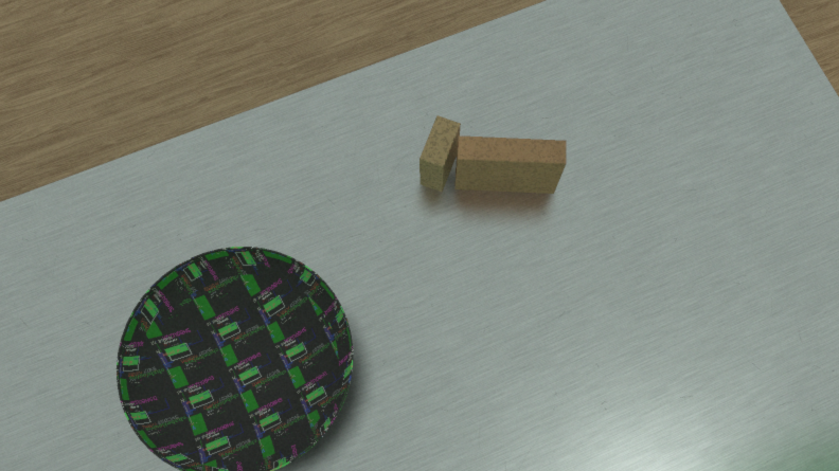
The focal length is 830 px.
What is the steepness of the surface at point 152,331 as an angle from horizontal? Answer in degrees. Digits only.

53

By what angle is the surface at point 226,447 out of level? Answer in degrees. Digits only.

39

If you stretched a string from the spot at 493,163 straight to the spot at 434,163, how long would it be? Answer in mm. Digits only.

63

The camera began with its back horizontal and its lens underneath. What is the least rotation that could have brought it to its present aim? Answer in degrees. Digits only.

18

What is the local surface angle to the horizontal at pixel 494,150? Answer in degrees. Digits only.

0

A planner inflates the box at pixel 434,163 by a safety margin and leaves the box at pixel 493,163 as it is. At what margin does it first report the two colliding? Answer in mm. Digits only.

4

